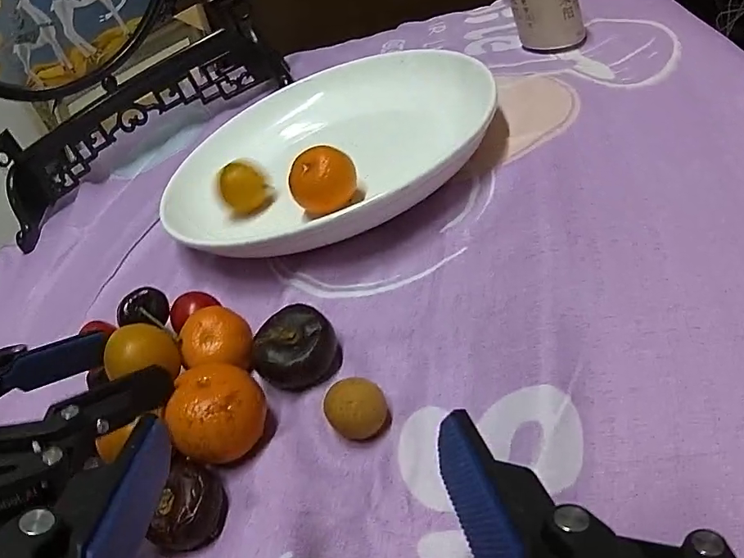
- To drag the tangerine at (216, 413) toward the middle of the image, which side of it do you hold, left or right?
- right
- If you were moving the cloth at (675, 306) instead, would you move it right or left, as the camera sees it, to put it dead centre?
- left
